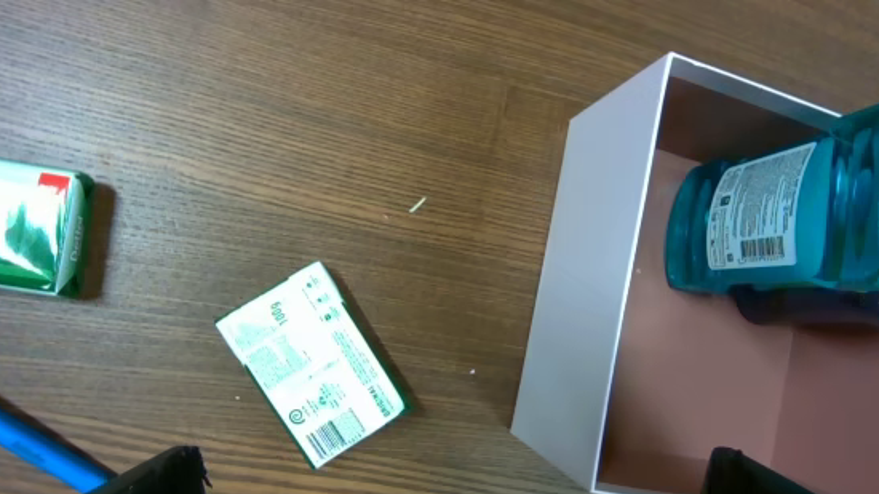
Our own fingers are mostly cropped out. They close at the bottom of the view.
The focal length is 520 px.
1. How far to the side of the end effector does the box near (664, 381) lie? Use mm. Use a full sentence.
The arm's lateral step to align the jaws with the box near (664, 381) is 130 mm right.
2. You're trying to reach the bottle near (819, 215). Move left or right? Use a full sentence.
To grasp the bottle near (819, 215), the jaws have to slide right.
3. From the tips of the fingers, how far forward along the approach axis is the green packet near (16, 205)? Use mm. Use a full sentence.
Along where the gripper points, the separation between its tips and the green packet near (16, 205) is 140 mm.
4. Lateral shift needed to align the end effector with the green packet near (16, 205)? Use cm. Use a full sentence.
The left/right displacement of the green packet near (16, 205) relative to the tool tip is 18.6 cm left.
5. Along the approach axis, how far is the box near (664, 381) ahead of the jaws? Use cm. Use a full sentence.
The forward distance from the fingertips along the approach axis to the box near (664, 381) is 19.5 cm.
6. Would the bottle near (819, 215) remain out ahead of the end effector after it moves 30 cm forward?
No.
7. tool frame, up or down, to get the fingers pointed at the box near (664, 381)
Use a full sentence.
In the gripper's own frame, pointing straight at the box near (664, 381) requires the gripper to move down.
